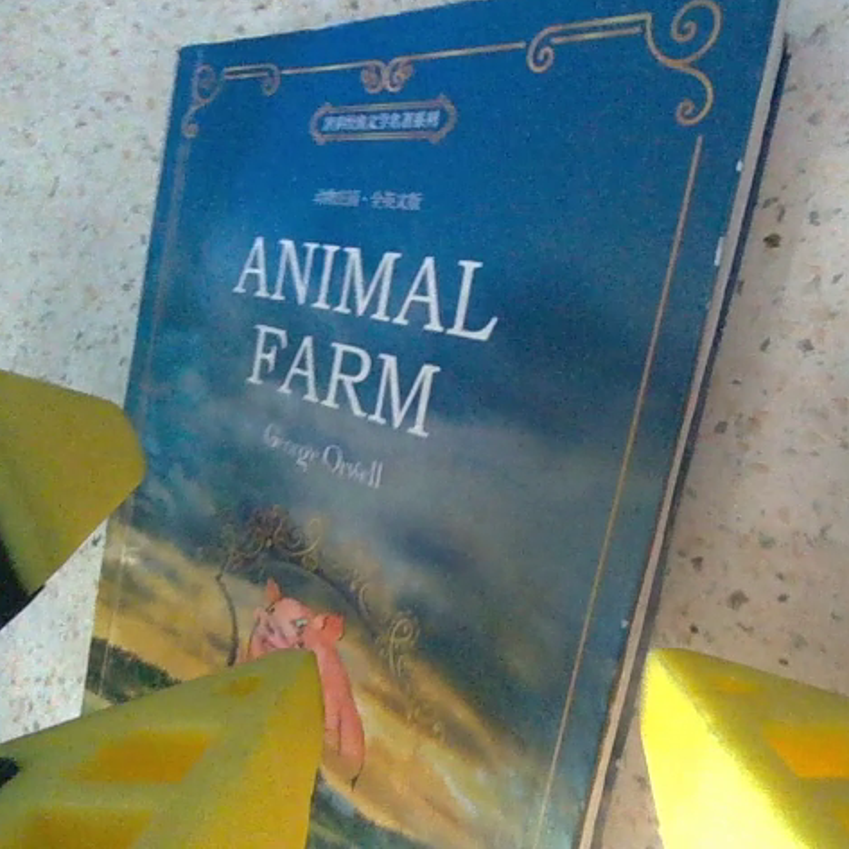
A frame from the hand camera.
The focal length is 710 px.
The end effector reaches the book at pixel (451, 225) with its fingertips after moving 0.5 cm left, 4.9 cm up and 5.8 cm forward.
